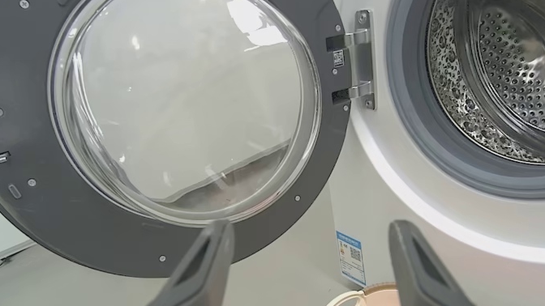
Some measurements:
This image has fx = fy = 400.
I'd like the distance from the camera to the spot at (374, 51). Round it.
23 inches

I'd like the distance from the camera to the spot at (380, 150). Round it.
24 inches

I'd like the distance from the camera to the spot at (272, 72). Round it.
20 inches

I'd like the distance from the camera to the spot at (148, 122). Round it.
17 inches

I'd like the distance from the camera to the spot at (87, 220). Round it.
17 inches

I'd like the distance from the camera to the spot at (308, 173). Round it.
22 inches

